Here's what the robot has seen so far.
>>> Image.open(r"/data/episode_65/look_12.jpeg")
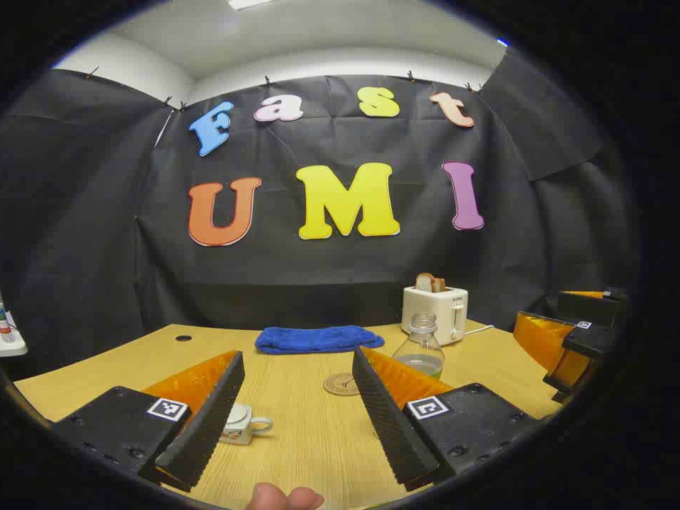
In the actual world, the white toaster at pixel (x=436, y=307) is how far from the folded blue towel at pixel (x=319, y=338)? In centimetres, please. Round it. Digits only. 32
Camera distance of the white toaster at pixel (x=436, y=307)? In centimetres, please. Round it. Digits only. 49
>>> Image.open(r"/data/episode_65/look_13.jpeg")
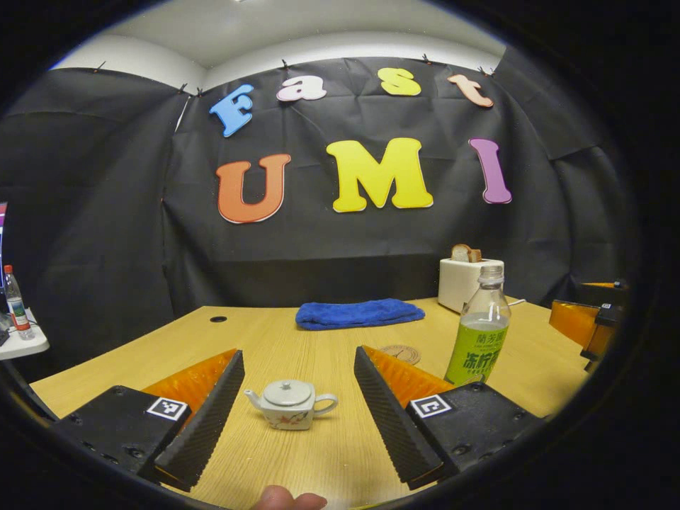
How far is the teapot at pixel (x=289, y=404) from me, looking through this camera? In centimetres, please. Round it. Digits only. 17
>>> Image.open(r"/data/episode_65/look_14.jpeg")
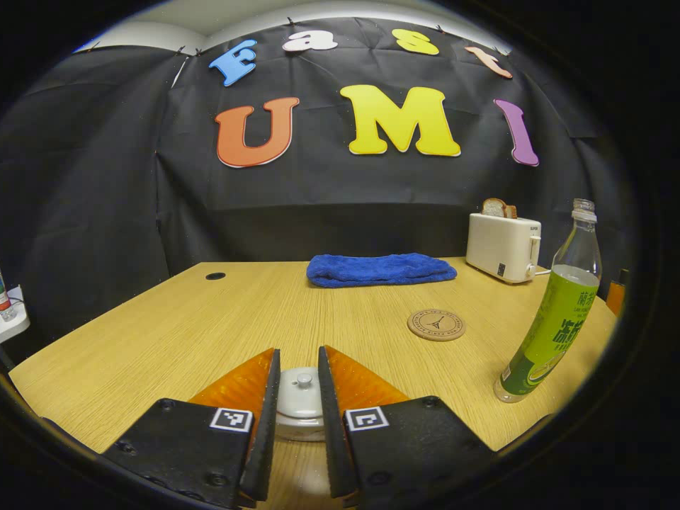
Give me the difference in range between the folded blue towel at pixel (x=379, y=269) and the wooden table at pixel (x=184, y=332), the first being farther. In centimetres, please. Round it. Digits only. 25
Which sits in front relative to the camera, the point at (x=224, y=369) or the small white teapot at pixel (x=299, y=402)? small white teapot at pixel (x=299, y=402)
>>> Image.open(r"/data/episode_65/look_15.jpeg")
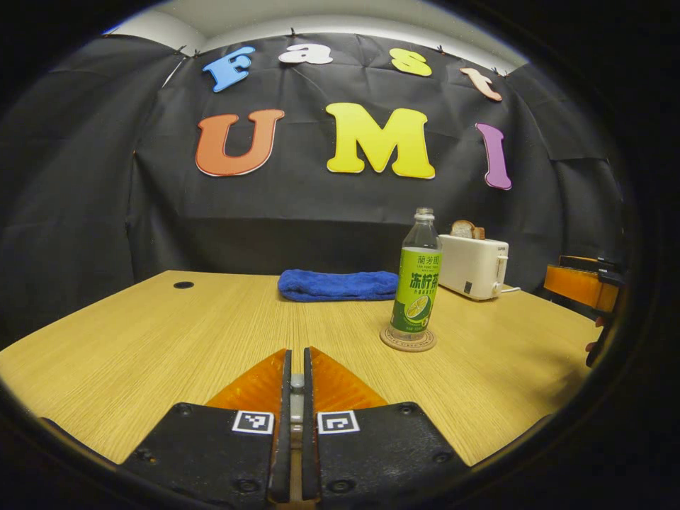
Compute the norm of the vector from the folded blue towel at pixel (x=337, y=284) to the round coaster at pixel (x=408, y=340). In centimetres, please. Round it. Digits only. 25
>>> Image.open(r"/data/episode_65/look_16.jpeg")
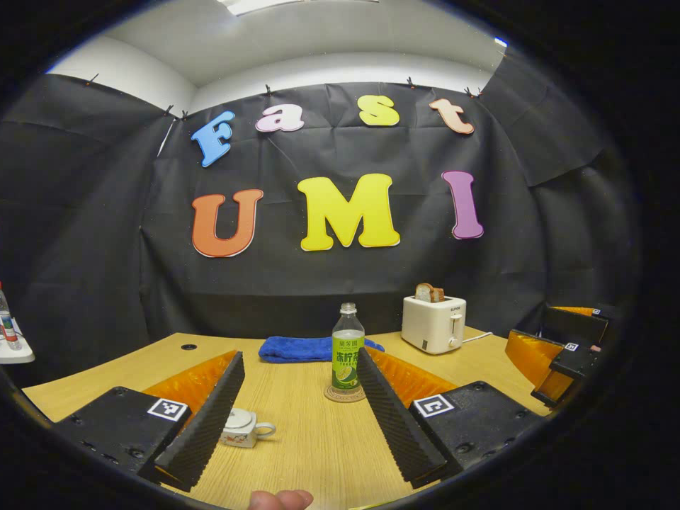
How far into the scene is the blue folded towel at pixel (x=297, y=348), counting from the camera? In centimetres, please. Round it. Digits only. 56
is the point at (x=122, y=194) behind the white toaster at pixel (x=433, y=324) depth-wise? yes
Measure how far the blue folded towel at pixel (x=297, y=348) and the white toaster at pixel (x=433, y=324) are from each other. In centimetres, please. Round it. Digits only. 36
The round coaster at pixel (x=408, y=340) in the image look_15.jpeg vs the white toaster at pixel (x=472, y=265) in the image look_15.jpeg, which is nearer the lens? round coaster
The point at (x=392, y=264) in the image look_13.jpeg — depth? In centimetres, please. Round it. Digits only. 71
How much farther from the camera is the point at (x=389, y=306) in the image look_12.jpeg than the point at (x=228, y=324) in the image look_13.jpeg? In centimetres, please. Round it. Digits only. 17
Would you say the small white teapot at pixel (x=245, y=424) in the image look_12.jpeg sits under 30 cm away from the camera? yes
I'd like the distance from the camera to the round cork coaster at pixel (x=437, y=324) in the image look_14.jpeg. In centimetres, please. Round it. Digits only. 29
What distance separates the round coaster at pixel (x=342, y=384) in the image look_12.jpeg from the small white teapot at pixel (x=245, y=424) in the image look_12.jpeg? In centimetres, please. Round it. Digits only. 23
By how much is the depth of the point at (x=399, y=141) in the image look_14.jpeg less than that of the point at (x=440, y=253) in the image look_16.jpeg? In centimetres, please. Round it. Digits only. 17
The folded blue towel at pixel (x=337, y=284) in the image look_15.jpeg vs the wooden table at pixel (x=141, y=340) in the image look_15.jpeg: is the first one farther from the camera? yes
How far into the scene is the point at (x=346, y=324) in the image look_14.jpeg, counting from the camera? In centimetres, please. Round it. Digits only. 32
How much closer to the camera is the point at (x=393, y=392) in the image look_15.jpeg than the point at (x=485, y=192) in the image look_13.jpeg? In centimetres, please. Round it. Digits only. 46
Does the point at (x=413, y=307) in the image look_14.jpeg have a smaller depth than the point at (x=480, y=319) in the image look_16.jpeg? yes
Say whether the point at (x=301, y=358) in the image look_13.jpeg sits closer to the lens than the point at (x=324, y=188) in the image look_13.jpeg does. yes
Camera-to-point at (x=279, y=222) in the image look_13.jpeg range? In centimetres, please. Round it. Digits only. 74
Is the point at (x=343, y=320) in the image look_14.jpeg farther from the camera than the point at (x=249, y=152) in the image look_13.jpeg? no
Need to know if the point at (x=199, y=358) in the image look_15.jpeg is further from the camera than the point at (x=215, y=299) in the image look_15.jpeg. no
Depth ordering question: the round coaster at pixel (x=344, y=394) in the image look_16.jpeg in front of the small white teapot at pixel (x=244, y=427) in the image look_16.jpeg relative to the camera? no
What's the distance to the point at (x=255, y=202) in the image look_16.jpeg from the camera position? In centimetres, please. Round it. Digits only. 77
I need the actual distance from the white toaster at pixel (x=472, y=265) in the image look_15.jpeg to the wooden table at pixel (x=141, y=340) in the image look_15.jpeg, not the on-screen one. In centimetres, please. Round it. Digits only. 65
